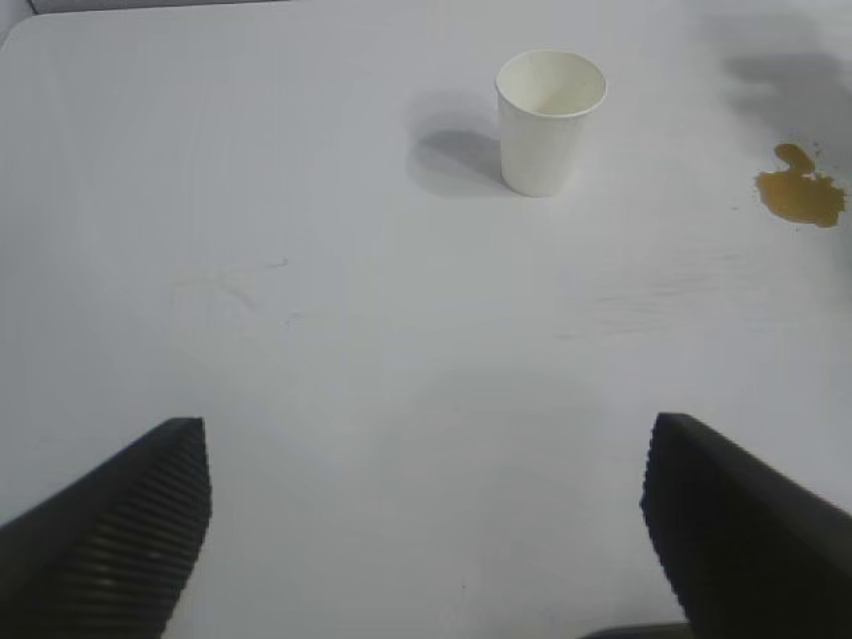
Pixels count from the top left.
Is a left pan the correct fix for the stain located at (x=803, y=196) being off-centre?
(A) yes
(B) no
B
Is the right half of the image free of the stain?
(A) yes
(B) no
B
